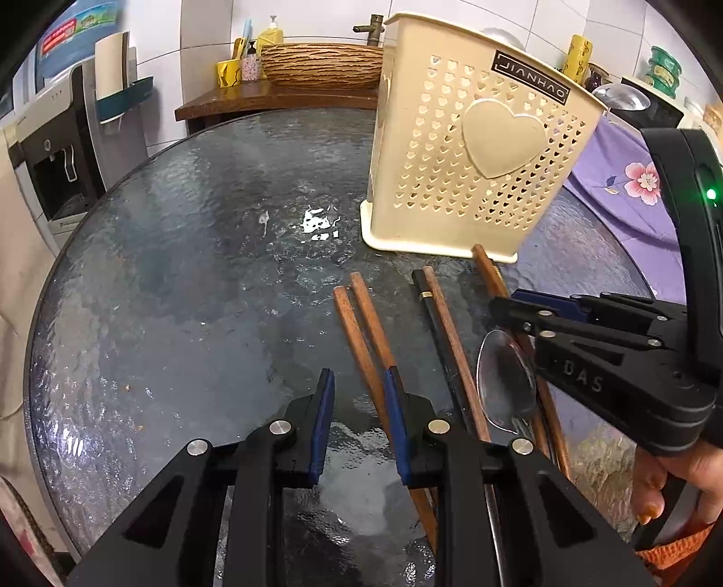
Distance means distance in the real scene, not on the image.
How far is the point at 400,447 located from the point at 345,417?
0.056 m

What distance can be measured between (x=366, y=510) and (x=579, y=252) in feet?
1.117

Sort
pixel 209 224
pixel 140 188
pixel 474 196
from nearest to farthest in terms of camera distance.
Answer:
pixel 474 196, pixel 209 224, pixel 140 188

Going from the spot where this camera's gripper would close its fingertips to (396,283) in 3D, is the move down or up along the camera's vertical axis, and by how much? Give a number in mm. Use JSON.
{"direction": "up", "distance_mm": 48}

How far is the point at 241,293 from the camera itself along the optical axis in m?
0.159

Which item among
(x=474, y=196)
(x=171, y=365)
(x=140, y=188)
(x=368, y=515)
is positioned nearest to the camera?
(x=368, y=515)

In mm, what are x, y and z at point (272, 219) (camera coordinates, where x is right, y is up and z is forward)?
(-70, 66, 204)

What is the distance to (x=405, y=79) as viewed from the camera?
99 mm

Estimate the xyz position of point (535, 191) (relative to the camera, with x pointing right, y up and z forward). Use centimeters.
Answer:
(11.9, 7.7, 15.1)

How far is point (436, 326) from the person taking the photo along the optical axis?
0.511 feet

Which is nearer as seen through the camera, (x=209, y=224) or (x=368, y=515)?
(x=368, y=515)

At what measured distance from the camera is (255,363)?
134 millimetres

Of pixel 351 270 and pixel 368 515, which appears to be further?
pixel 351 270

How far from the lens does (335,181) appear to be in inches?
9.89

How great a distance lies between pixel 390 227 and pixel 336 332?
3.17 inches

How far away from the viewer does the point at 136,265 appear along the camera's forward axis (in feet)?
0.525

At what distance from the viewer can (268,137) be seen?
319 mm

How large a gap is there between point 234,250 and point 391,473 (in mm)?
170

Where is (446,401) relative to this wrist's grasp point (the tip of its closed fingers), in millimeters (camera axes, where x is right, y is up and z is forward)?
(45, -17, 4)

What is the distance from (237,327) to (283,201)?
12.7 cm

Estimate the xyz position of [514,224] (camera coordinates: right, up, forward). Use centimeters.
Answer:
(11.3, 5.9, 17.6)

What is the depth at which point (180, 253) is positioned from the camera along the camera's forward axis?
17.2 cm

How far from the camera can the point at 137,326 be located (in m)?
0.132

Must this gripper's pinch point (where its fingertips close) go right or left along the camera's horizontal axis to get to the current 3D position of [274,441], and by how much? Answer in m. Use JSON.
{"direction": "left", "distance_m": 0.025}

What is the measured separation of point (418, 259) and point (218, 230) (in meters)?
0.154

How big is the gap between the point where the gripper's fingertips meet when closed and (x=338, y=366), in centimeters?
1.5

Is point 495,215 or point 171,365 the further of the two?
point 495,215
